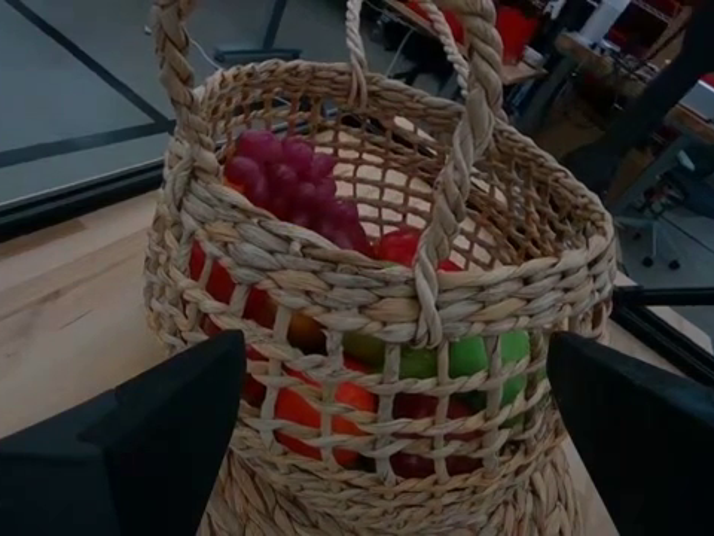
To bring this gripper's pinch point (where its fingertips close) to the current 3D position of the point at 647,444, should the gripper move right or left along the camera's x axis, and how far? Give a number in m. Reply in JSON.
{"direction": "right", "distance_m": 0.035}

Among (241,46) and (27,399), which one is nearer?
(27,399)

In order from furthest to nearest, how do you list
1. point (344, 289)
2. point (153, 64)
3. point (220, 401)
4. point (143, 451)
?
point (153, 64) > point (344, 289) > point (220, 401) > point (143, 451)

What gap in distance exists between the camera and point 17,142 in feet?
5.447

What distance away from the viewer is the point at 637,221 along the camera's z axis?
12.241 feet

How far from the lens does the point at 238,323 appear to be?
19.9cm

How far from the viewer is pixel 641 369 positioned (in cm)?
8.2

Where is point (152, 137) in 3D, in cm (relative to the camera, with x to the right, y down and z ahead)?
(-86.2, -54.8, 203.1)

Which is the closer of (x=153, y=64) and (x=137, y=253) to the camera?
(x=137, y=253)

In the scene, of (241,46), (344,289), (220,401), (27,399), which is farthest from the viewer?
(241,46)

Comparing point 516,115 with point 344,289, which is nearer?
point 344,289

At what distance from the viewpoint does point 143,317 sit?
15.15 inches

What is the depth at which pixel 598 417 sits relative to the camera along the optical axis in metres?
0.087

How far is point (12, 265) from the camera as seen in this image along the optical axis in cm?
36.7

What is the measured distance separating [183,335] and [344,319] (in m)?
0.090

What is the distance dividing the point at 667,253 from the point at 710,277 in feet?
1.235

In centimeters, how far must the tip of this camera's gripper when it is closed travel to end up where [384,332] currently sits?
6.9

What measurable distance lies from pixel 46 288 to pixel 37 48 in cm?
232.3

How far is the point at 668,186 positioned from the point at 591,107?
5.402 ft

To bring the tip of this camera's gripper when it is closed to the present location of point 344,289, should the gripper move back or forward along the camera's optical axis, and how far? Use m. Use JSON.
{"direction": "forward", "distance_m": 0.070}

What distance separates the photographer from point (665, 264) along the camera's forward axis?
3.600 meters

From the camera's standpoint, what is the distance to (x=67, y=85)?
2023mm

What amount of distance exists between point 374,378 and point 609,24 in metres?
2.639

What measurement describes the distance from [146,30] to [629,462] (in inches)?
126.37

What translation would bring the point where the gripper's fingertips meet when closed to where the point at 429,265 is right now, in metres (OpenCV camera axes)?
(0.015, -0.021, 0.063)

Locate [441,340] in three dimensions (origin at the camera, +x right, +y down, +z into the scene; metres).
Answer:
(0.031, 0.027, 0.180)

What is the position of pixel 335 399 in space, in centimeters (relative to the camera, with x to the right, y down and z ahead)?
(-0.9, 5.6, 20.3)
